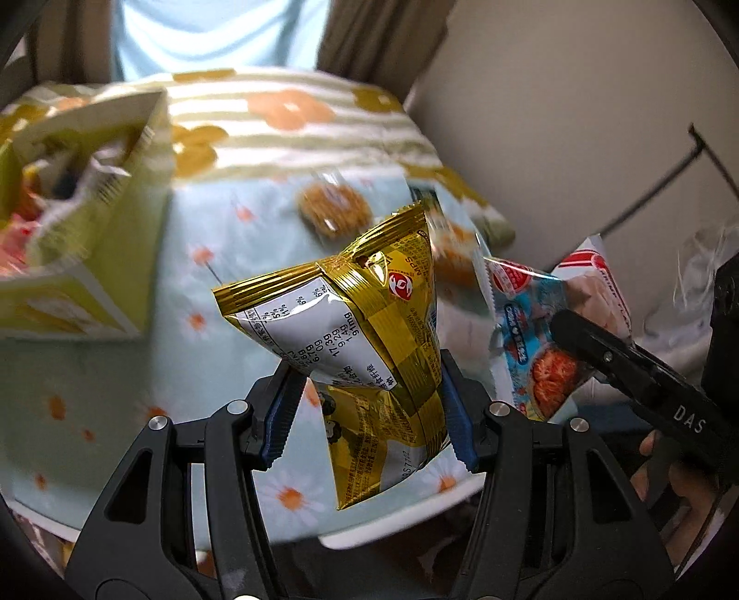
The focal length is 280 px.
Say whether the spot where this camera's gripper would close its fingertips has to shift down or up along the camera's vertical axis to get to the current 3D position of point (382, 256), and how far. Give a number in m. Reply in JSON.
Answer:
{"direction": "up", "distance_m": 0.044}

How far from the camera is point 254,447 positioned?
0.064m

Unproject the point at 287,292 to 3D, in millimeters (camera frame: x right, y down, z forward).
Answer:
(-26, 3, 86)

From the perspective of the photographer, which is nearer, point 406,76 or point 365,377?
point 365,377

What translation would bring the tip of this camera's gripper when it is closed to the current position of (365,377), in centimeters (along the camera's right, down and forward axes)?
(-0.1, -0.5, -4.4)

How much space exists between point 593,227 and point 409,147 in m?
0.636

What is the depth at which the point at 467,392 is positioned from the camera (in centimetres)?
8.8

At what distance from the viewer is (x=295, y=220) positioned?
1.080ft

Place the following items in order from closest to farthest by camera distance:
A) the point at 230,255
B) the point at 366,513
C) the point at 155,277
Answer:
the point at 366,513
the point at 155,277
the point at 230,255

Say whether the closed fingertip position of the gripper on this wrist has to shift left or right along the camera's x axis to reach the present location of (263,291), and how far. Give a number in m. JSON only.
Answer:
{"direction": "left", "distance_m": 0.033}

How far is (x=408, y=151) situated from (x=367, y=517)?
0.942m

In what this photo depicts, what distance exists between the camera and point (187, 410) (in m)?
0.186

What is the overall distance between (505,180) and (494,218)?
27.9cm

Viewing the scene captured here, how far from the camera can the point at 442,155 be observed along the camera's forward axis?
1089mm

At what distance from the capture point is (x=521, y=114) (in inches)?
29.37

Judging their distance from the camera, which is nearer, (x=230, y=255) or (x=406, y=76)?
(x=230, y=255)

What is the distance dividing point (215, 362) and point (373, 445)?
0.180 m

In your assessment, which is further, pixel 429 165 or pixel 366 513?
pixel 429 165

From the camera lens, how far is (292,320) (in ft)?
0.271

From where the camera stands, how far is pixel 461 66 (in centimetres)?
92.8

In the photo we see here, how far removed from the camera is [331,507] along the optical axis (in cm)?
17.0

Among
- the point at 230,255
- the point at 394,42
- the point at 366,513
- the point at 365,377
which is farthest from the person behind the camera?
the point at 394,42

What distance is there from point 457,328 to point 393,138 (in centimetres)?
80.5

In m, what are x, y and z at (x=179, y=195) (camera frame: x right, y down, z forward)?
(-0.246, -0.113, 0.296)

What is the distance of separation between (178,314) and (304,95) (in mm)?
992

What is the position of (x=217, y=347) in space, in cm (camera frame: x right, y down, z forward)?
(-13.5, 5.7, 22.2)

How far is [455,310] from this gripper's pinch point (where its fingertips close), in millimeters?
201
